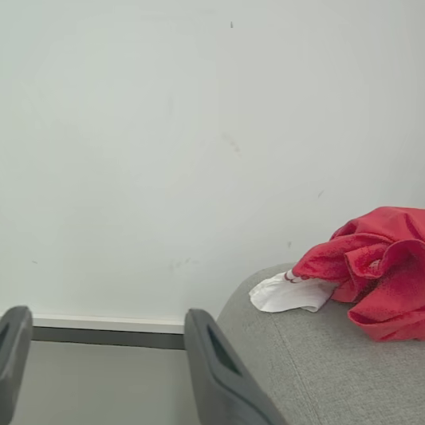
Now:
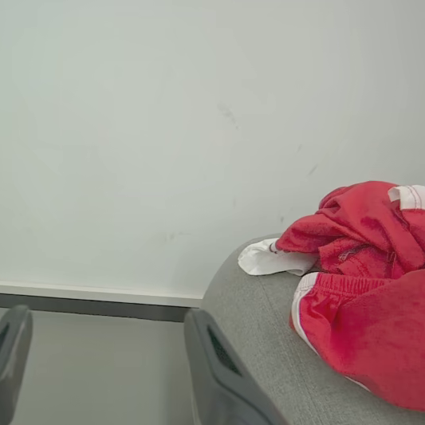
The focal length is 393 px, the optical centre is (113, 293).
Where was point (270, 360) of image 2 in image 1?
[288, 404]
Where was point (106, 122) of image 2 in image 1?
[110, 154]
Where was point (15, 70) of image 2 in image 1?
[19, 106]
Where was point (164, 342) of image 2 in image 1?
[174, 372]
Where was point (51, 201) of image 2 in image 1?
[56, 232]
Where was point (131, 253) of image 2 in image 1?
[138, 282]
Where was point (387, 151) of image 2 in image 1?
[394, 176]
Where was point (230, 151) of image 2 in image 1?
[235, 180]
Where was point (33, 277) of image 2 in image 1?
[38, 308]
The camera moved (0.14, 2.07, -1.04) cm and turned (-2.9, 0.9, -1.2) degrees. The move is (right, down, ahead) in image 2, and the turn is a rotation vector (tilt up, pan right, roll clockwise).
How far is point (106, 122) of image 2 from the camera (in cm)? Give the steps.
In image 1: (110, 154)
Lens distortion: small
Without the rotation = (110, 154) rotated by (2.9, -0.9, 1.2) degrees = (107, 131)
Disparity in y = 131 - 122 = 9 px, too small to triangulate
Depth by eye ≈ 65.6 cm
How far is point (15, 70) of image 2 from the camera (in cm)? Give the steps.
In image 1: (19, 106)
Lens distortion: small
Without the rotation = (19, 106) rotated by (2.9, -0.9, 1.2) degrees = (14, 78)
Disparity in y = 78 - 70 = 8 px, too small to triangulate
Depth by eye ≈ 62.7 cm
